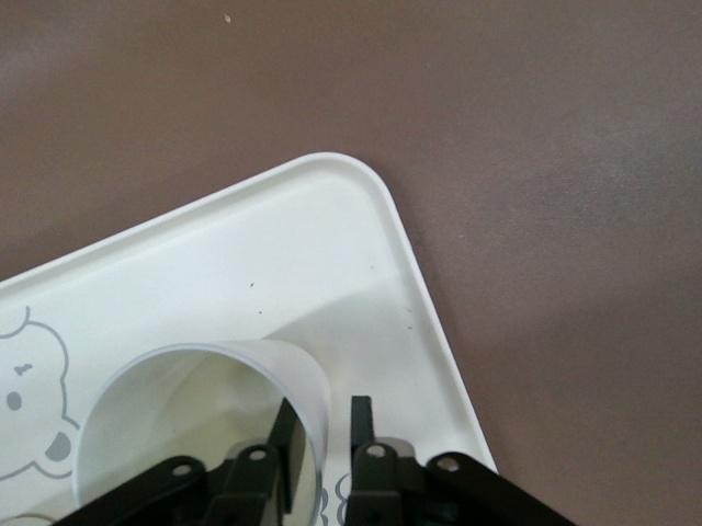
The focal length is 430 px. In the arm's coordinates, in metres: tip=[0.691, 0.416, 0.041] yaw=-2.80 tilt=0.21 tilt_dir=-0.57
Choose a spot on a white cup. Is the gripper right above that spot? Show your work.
White cup: at (195, 400)
Spot straight below the gripper: (325, 419)
Error right in the picture ≈ -0.063 m
Error up in the picture ≈ 0.001 m
Picture right, in the arm's axes = (cos(yaw), sin(yaw)) = (cos(-2.80), sin(-2.80)) = (-0.942, -0.335)
Picture up, in the arm's axes = (-sin(yaw), cos(yaw)) = (0.335, -0.942)
Move = error right × picture right + error up × picture up = -0.063 × (-0.942, -0.335) + 0.001 × (0.335, -0.942) = (0.060, 0.020) m
Goal = tip + move = (0.691, 0.416) + (0.060, 0.020) = (0.751, 0.436) m
Distance to move = √(0.060² + 0.020²) = 0.063 m
Lined up (within 0.02 m)? 0.063 ≥ 0.02, so no
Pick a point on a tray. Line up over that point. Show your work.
Tray: at (296, 254)
Spot straight below the gripper: (325, 419)
Error right in the picture ≈ -0.020 m
Error up in the picture ≈ 0.066 m
Picture right, in the arm's axes = (cos(yaw), sin(yaw)) = (cos(-2.80), sin(-2.80)) = (-0.942, -0.335)
Picture up, in the arm's axes = (-sin(yaw), cos(yaw)) = (0.335, -0.942)
Move = error right × picture right + error up × picture up = -0.020 × (-0.942, -0.335) + 0.066 × (0.335, -0.942) = (0.041, -0.055) m
Goal = tip + move = (0.691, 0.416) + (0.041, -0.055) = (0.732, 0.361) m
Distance to move = √(0.041² + (-0.055)²) = 0.069 m
Lined up to begin with (within 0.02 m)? 0.069 ≥ 0.02, so no
